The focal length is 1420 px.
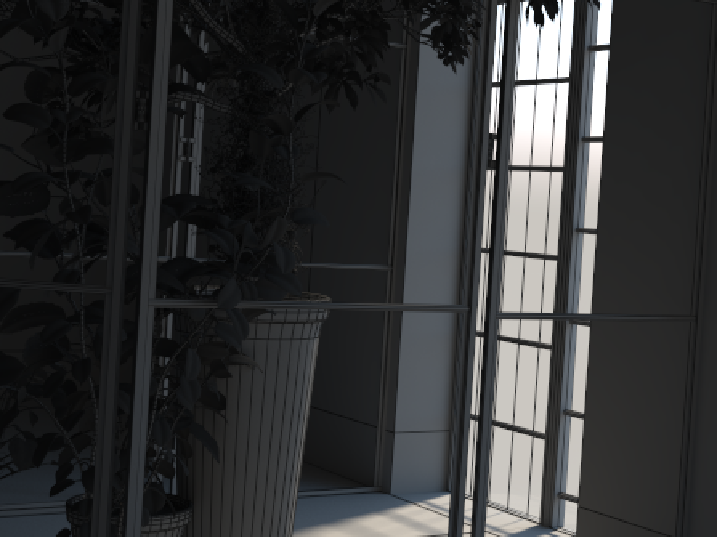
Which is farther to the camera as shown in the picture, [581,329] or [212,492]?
[581,329]

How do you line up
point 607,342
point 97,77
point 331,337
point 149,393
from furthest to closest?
point 331,337 > point 607,342 > point 149,393 > point 97,77

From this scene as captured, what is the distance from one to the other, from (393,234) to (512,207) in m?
0.63

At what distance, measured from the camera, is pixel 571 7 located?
6617mm

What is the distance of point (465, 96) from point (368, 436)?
1.82 m

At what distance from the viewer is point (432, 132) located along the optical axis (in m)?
7.15

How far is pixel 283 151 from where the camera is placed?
4086 millimetres

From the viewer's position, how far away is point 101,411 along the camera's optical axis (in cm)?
397

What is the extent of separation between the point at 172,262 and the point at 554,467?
2399mm

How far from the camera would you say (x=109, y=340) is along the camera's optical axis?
3.95 m

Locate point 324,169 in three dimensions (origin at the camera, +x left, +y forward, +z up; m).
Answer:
(0.18, 7.88, 0.55)

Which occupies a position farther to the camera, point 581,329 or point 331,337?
point 331,337

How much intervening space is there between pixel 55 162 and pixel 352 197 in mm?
2948

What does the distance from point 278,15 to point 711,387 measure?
2003mm

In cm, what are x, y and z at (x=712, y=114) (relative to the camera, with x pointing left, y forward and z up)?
(-126, 497, 55)

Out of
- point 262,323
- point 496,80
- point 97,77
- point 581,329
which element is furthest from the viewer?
point 496,80

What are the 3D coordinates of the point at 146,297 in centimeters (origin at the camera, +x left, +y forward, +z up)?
(58, 396, -8)

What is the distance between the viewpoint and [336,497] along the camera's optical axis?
7.03 metres

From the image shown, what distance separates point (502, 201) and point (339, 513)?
2.59 meters

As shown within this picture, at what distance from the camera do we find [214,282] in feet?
29.8

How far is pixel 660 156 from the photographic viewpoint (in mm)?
5223

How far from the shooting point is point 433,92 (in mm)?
7142

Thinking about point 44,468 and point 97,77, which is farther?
point 44,468
